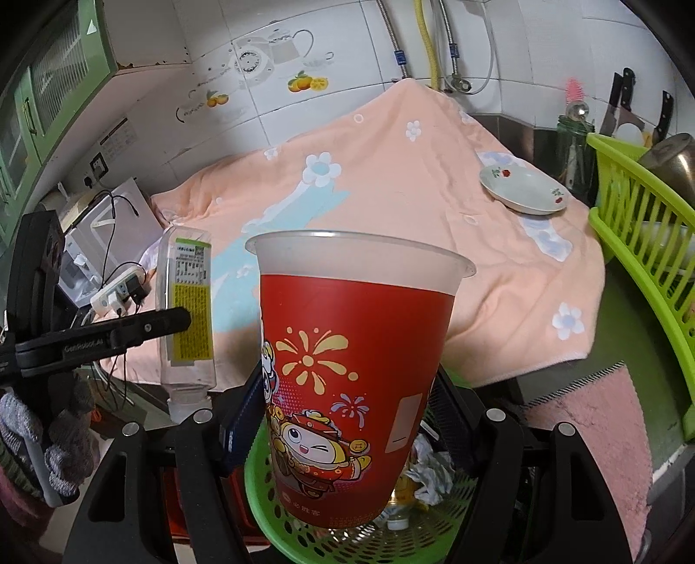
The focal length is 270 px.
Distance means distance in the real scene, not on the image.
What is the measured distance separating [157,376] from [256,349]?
25.6 centimetres

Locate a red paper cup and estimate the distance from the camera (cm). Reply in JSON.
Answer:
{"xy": [348, 373], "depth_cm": 7.0}

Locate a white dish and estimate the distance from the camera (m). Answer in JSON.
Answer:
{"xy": [524, 191], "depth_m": 0.415}

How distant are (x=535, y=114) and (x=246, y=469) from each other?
83.3 cm

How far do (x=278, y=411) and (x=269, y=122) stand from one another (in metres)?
0.718

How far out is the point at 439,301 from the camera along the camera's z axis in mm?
77

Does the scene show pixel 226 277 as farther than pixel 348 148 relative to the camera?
No

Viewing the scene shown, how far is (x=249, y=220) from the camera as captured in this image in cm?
59.6

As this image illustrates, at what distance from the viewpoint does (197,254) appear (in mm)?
191

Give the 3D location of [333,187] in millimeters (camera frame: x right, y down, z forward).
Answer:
(-32, -254, 597)

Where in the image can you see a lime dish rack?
[643, 243]

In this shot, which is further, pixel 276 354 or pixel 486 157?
pixel 486 157

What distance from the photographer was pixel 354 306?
0.225 ft

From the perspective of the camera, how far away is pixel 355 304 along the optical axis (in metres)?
0.068

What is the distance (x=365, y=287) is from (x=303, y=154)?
65.5 cm

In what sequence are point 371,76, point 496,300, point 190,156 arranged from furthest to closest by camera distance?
point 190,156 > point 371,76 > point 496,300

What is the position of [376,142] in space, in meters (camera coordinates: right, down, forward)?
(0.069, -0.358, 0.551)

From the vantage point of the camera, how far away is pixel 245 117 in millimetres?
556

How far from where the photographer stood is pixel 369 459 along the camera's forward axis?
74 millimetres

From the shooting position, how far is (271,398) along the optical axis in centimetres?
8.4
